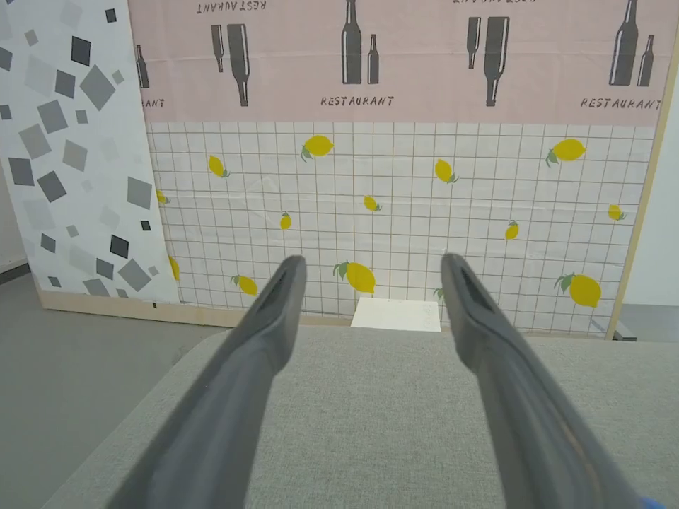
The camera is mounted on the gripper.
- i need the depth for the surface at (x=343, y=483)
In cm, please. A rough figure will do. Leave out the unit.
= 26
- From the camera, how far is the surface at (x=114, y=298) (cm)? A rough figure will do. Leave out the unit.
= 116
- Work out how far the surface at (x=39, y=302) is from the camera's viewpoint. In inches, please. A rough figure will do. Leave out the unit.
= 52
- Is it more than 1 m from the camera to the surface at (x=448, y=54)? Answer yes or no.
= No.
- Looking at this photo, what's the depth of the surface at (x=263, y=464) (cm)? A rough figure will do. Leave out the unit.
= 28
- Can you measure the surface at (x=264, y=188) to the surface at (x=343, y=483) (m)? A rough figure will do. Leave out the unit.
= 0.78
